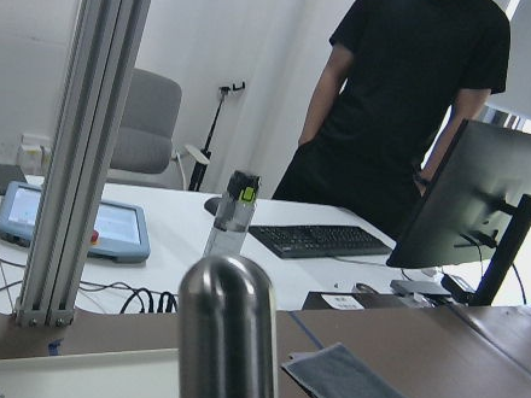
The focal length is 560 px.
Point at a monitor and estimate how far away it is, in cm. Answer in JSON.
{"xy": [477, 208], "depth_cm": 119.2}
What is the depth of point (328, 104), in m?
1.873
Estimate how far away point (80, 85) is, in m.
0.578
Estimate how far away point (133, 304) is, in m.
0.953
